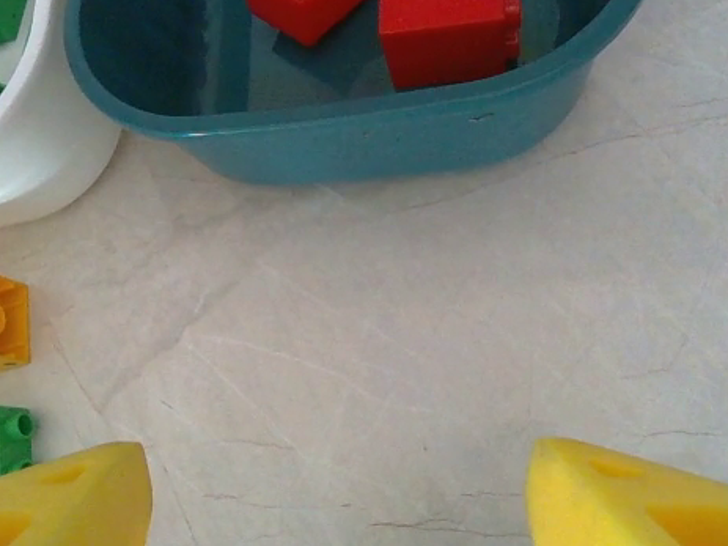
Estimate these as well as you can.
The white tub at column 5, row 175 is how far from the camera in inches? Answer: roughly 7.6 in
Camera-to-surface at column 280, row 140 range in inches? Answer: roughly 6.3 in
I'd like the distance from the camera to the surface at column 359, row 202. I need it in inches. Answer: roughly 8.3 in
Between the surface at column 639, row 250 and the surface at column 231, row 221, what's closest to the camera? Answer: the surface at column 639, row 250
